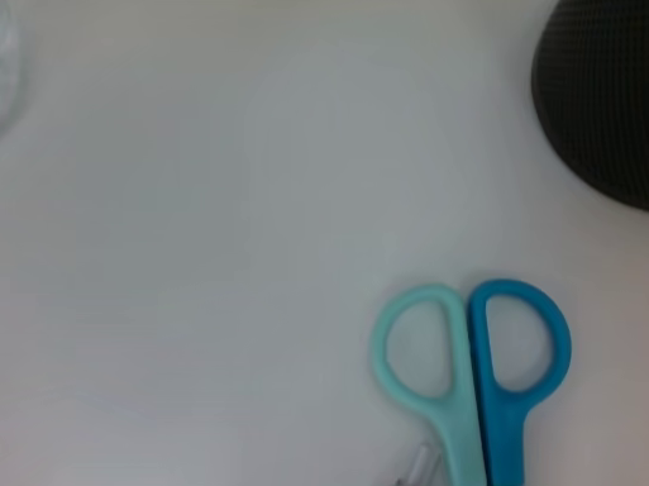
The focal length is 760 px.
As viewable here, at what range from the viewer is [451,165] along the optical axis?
219mm

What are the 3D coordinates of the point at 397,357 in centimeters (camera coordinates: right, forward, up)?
(2.0, 20.4, -3.1)

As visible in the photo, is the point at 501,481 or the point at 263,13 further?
the point at 263,13

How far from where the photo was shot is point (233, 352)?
0.675 ft

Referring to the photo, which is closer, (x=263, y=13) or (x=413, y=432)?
(x=413, y=432)

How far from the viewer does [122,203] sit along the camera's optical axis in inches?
8.56

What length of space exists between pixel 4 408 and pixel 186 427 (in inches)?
1.91

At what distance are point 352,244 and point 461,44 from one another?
69 millimetres

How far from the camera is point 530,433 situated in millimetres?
199

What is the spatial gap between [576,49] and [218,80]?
0.331ft

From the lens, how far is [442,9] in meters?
0.232

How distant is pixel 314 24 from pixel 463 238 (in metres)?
0.078

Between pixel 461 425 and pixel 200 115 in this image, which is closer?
pixel 461 425

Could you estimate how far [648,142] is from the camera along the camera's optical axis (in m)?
0.184

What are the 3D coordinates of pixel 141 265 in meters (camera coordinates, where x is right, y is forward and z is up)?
(-0.051, 0.213, -0.006)

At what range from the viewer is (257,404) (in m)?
0.202

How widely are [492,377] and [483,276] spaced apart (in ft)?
0.094

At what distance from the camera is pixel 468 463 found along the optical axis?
19.1 cm

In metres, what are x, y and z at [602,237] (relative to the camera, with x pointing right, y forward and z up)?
(0.077, 0.212, 0.002)

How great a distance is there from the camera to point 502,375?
0.203 meters

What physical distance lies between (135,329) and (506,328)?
10.0 centimetres
